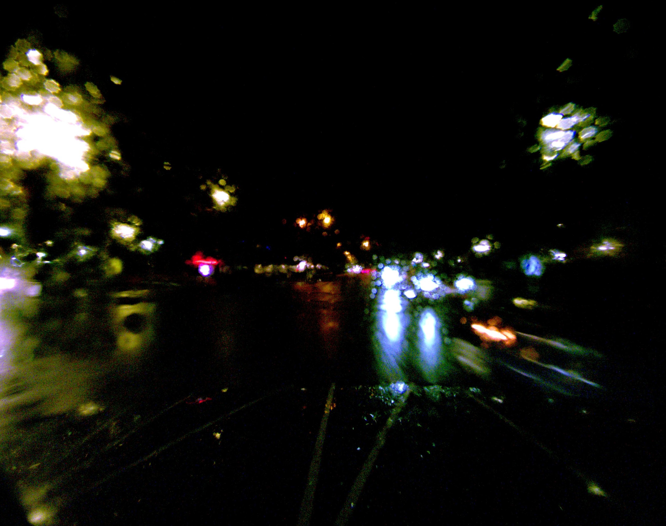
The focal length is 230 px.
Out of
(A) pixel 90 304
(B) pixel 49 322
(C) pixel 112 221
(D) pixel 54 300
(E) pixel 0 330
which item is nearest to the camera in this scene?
(E) pixel 0 330

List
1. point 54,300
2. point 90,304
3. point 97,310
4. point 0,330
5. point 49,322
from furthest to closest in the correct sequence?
1. point 54,300
2. point 90,304
3. point 97,310
4. point 49,322
5. point 0,330

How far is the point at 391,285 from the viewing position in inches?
640

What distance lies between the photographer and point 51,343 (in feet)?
18.3

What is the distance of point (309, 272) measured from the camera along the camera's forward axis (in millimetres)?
29997

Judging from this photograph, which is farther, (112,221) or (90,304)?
(112,221)

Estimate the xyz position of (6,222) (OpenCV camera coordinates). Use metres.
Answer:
(-73.09, -9.70, 52.08)

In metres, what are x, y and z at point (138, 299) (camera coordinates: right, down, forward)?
(-9.79, 1.68, 11.69)

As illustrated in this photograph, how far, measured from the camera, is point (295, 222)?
5146 centimetres

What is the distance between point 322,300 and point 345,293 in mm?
2783

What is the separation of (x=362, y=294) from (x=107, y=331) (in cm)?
1013

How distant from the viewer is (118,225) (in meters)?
51.9

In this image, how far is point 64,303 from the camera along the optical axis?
1184cm

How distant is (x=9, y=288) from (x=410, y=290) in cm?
2631

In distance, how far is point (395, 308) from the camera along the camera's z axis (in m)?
8.26

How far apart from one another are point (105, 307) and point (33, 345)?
614 cm

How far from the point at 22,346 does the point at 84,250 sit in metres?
11.1

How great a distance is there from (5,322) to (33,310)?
10.3 ft

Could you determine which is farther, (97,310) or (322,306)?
(97,310)

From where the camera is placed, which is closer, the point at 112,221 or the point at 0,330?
the point at 0,330

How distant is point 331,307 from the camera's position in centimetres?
860

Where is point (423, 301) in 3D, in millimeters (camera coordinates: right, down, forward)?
(3661, 1493, 9602)

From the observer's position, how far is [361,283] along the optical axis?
916 inches
